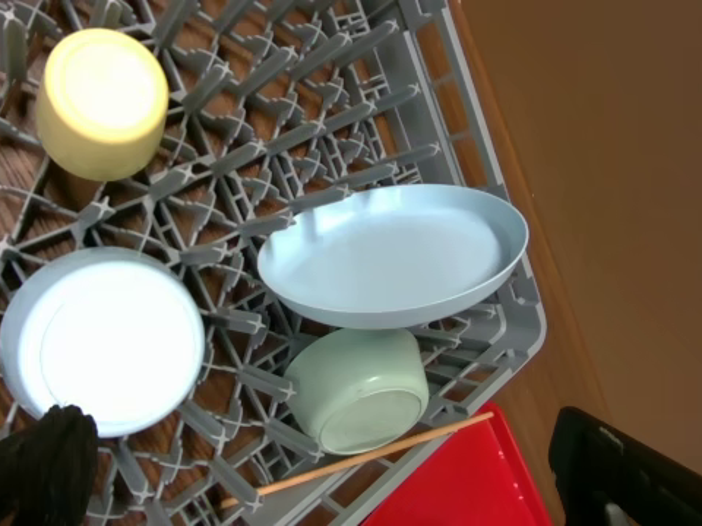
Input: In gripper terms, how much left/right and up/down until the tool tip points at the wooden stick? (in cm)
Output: 8.3 centimeters right; 21.8 centimeters down
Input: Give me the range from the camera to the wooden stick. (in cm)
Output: 37.9 centimeters
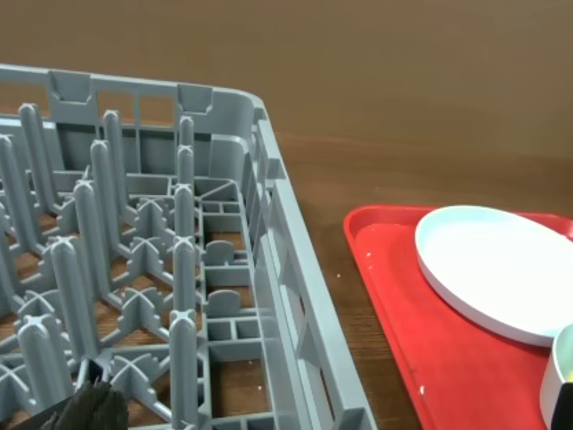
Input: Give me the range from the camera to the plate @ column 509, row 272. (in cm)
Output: 41.3 centimeters
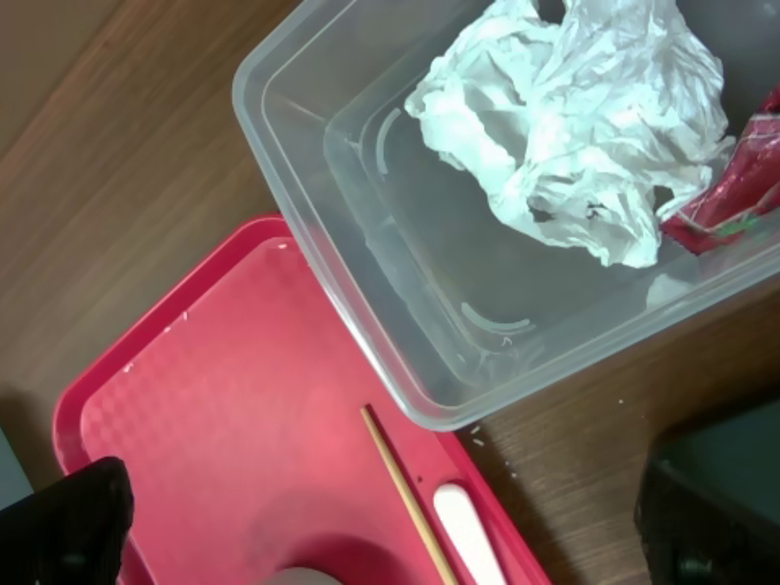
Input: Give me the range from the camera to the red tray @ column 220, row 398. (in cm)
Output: 37.5 centimeters
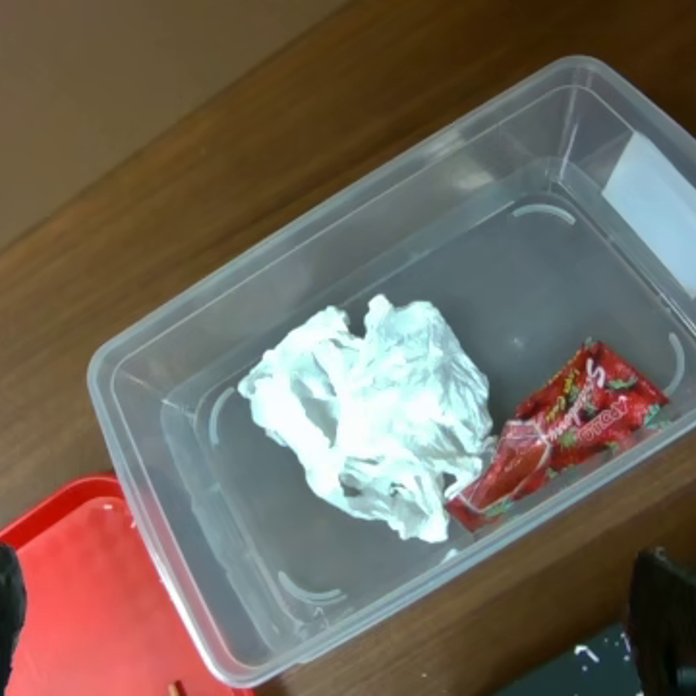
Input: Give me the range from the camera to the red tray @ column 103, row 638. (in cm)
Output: 38.7 centimeters
